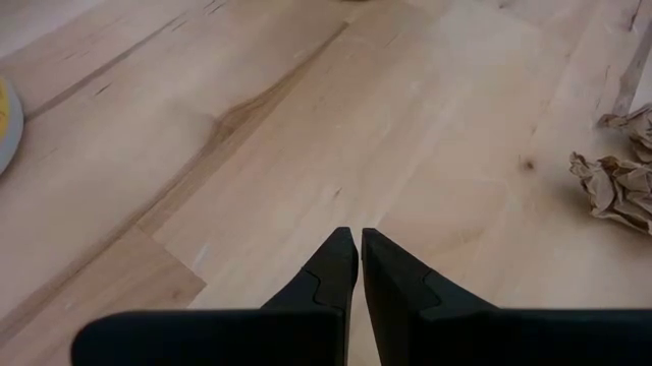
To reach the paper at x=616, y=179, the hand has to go right.
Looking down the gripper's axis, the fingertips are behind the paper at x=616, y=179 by 2.1 in.
